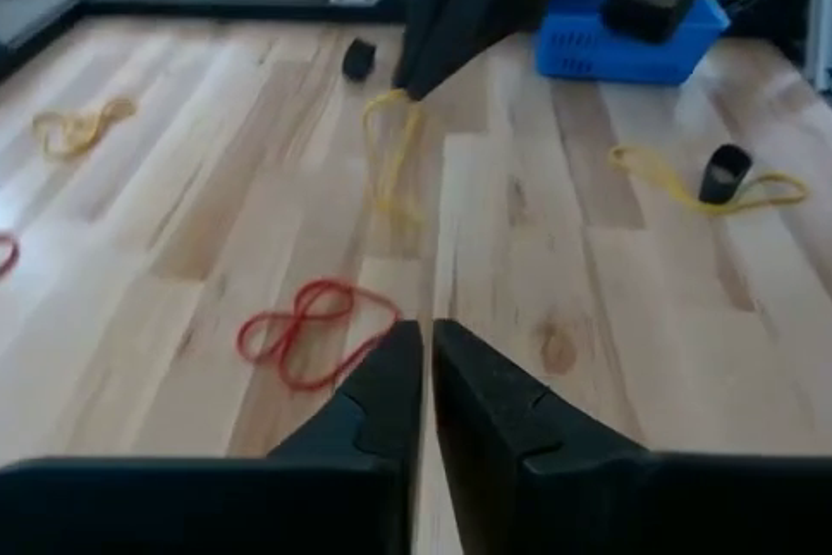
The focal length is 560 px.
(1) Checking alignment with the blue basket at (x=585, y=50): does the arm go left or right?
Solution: right
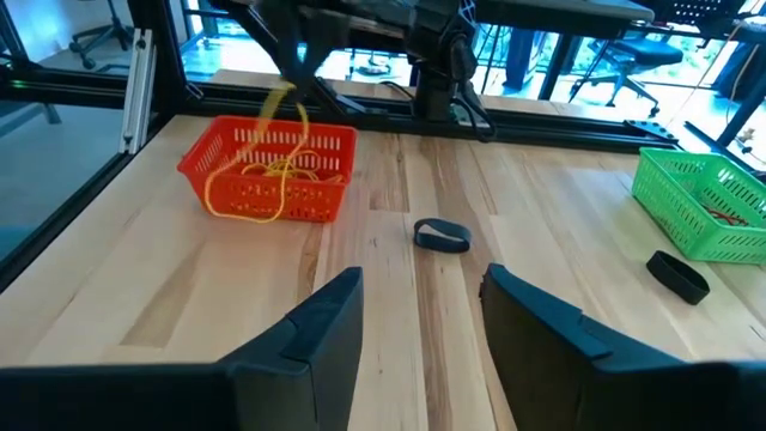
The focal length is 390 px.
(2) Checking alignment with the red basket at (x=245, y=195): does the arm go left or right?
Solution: left
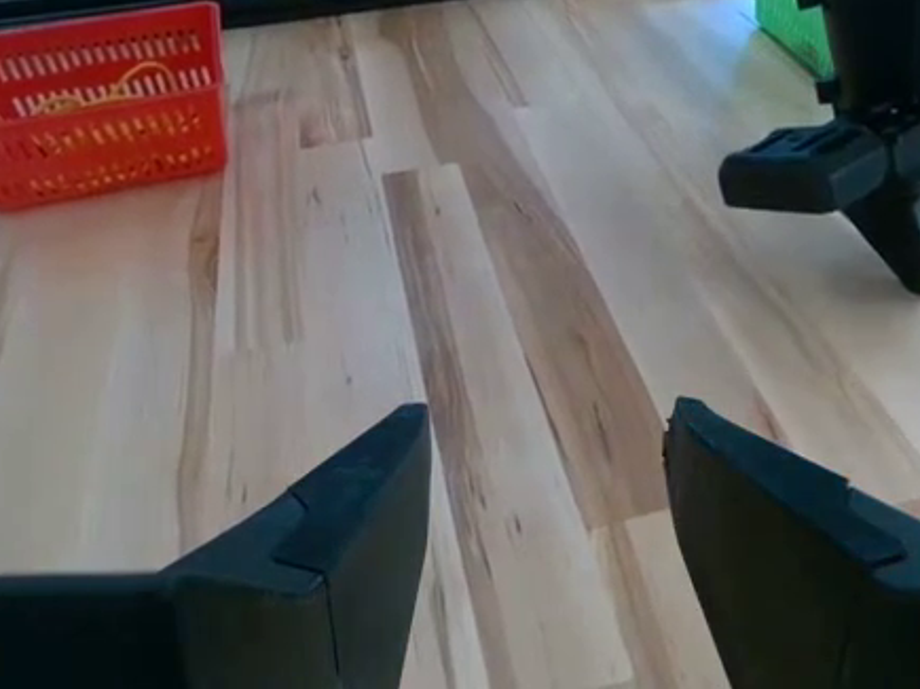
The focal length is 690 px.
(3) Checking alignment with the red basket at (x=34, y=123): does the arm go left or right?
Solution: left
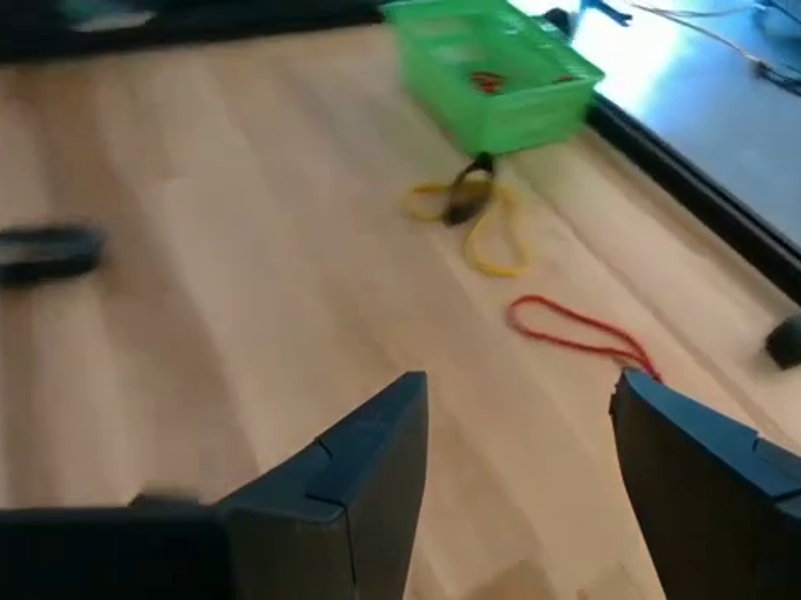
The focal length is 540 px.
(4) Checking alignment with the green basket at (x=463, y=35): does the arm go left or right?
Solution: left
